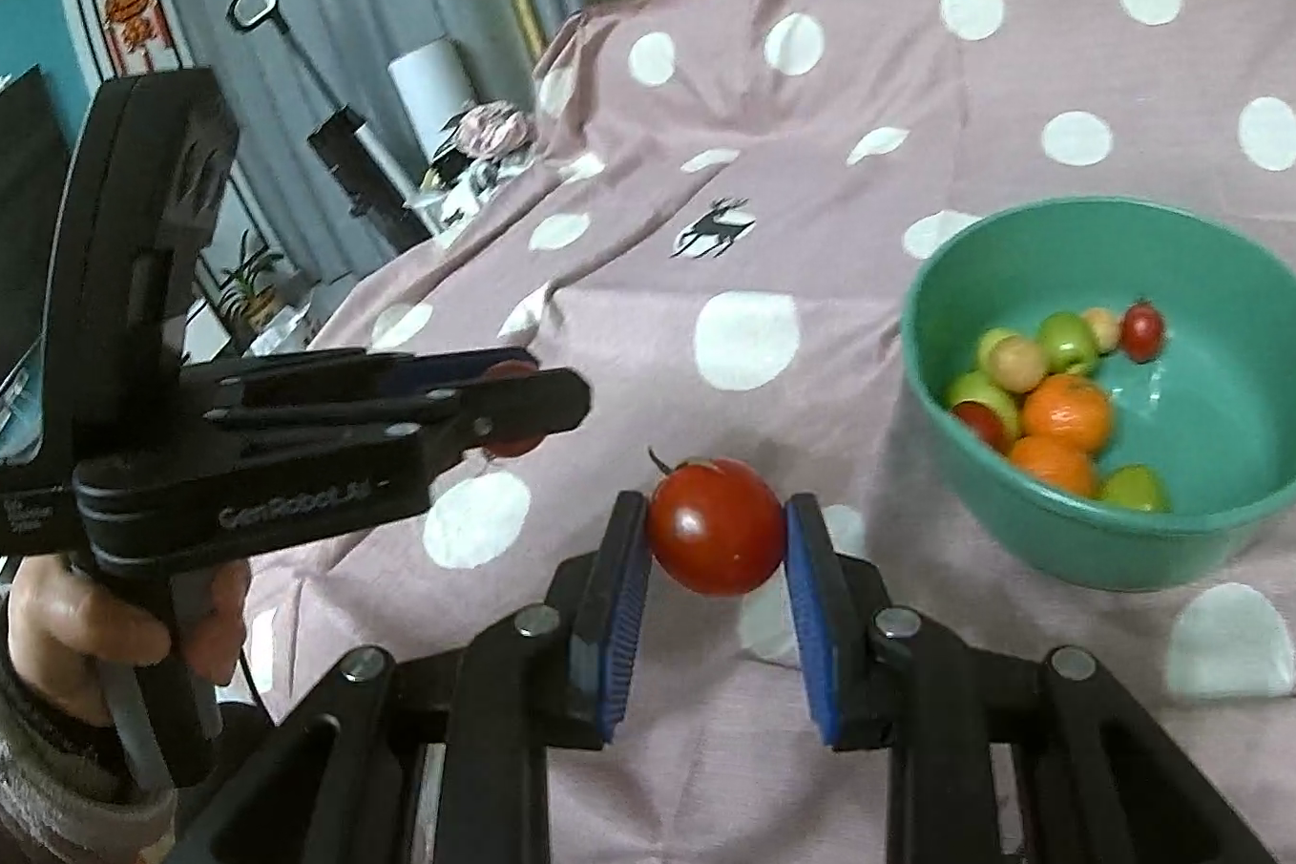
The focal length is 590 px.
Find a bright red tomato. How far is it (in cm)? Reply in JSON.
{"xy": [717, 539], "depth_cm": 10.6}
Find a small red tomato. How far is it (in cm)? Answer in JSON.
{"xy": [1141, 329], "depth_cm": 25.5}
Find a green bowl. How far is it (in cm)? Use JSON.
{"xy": [1212, 448], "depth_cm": 20.9}
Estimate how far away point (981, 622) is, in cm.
19.3
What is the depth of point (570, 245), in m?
0.56
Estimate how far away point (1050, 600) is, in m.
0.19
